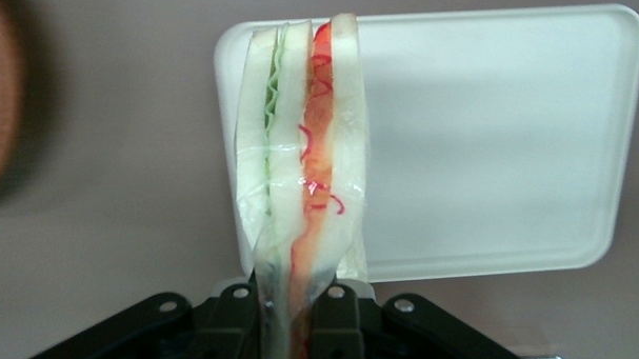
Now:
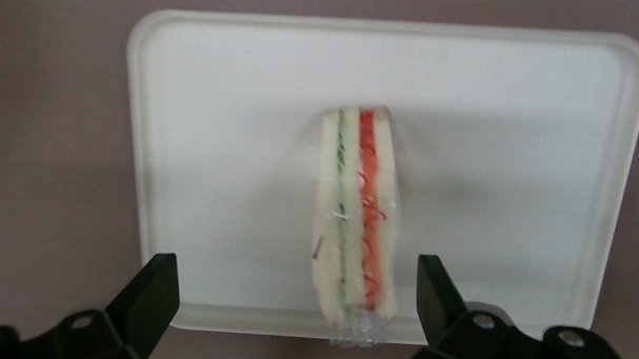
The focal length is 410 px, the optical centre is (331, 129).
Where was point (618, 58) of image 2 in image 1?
[618, 21]
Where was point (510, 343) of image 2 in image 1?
on the gripper
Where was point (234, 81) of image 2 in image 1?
hidden
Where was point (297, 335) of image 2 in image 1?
[374, 279]
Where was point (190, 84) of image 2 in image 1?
hidden
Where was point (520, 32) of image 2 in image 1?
[539, 8]
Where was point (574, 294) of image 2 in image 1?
[594, 215]
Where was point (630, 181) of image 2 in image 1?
[633, 119]
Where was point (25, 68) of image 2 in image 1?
[127, 85]
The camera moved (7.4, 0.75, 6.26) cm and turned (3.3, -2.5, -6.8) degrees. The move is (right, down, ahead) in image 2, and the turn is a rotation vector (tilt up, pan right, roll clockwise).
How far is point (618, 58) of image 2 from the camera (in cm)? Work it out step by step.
Match in image 1: (618, 21)
Lens distortion: small
Corrected for the turn = (618, 21) rotated by (-3.3, 2.5, 6.8) degrees = (652, 79)
Disparity in x = 652 - 618 = 34 px
Pixels from centre = 652 - 331 = 321 px
Depth = (focal length * move right - pixels from centre * move ahead) / disparity = (410 * 7.4 - 321 * 6.26) / 34 = (3034 - 2009.46) / 34 = 1024.54 / 34 = 30.1 cm
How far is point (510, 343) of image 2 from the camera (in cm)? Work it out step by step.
Match in image 1: it moves with the camera, so can't triangulate
Estimated depth ≈ 9.9 cm
